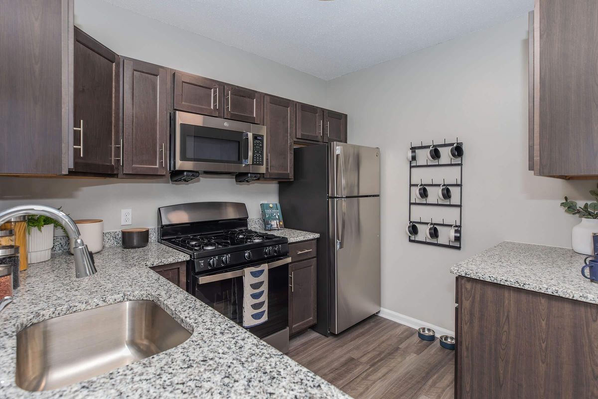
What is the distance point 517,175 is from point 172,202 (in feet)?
9.00

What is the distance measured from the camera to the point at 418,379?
7.16ft

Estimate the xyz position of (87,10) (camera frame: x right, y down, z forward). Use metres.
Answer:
(-1.44, -1.29, 2.12)

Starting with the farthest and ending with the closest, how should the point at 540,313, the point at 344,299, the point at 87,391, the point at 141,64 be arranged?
the point at 344,299 > the point at 141,64 > the point at 540,313 > the point at 87,391

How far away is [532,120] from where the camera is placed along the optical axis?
1.69 m

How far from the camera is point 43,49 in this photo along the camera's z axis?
122cm

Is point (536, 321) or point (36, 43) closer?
point (36, 43)

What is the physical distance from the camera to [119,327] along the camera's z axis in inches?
46.0

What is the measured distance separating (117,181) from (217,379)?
6.84 feet

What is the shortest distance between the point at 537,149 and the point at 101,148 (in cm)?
243

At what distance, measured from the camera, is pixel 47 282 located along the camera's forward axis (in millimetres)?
1391

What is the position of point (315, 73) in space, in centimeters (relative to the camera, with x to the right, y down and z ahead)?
(19, -144, 353)

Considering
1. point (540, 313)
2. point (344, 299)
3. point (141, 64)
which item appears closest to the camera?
point (540, 313)

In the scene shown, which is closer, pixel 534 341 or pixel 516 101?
pixel 534 341

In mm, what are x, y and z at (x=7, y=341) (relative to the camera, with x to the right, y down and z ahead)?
(-799, 389, 852)

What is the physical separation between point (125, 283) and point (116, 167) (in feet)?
3.11

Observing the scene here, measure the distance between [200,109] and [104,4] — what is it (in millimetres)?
944

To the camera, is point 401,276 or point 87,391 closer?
point 87,391

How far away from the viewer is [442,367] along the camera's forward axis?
232cm

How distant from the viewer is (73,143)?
1.35 metres

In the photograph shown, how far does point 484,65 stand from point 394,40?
76cm

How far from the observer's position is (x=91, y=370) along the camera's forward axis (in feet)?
3.45

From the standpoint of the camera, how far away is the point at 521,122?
2357 mm
